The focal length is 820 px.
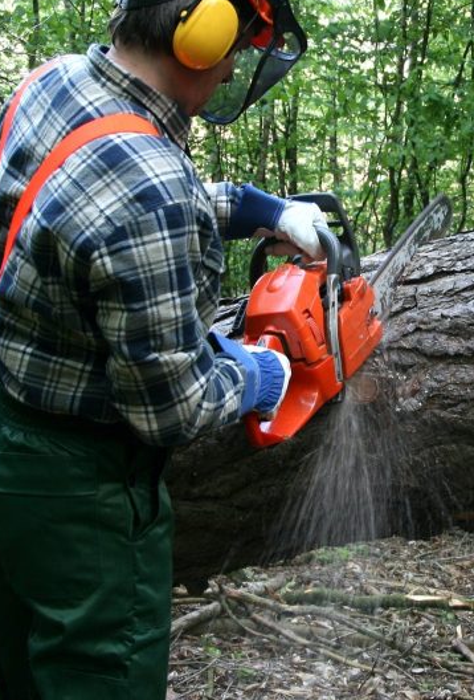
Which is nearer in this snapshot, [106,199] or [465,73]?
[106,199]

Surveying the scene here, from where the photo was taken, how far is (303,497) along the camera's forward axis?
2515 millimetres

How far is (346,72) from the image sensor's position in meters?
8.30

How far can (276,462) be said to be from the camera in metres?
2.41

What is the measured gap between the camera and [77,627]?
1.45m

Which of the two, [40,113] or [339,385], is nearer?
[40,113]

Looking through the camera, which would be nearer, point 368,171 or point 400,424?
point 400,424

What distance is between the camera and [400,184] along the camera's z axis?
9.37 metres

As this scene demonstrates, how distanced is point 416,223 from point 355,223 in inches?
295

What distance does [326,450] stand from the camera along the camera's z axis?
245 cm

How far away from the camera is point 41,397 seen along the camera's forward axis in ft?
4.76

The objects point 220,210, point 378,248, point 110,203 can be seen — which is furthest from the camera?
point 378,248

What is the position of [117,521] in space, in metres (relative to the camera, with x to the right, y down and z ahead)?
(-0.22, 0.31, 1.49)

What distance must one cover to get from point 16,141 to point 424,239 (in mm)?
1842

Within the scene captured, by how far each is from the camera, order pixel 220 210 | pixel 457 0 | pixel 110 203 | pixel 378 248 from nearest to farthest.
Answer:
1. pixel 110 203
2. pixel 220 210
3. pixel 457 0
4. pixel 378 248

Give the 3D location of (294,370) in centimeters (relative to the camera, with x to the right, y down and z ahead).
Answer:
(15, 5, 215)

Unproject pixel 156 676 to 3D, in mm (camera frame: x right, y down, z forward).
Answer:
(-151, 612, 1548)

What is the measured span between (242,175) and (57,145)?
358 inches

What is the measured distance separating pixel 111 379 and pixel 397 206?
8.48 meters

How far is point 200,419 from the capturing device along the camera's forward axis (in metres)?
1.48

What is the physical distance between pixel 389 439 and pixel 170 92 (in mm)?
1391

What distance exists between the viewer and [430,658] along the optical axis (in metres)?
3.48

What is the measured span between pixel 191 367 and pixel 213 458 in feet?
3.15
